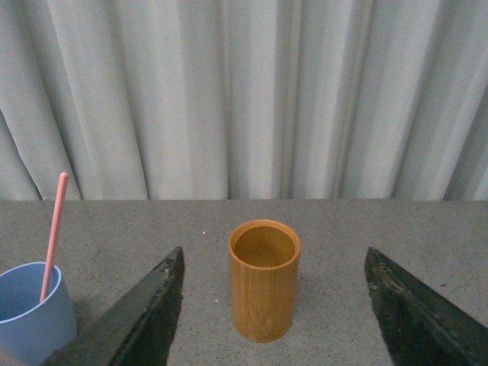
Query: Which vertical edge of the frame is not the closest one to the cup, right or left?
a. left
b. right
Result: b
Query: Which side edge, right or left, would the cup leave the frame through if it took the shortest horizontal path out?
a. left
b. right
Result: a
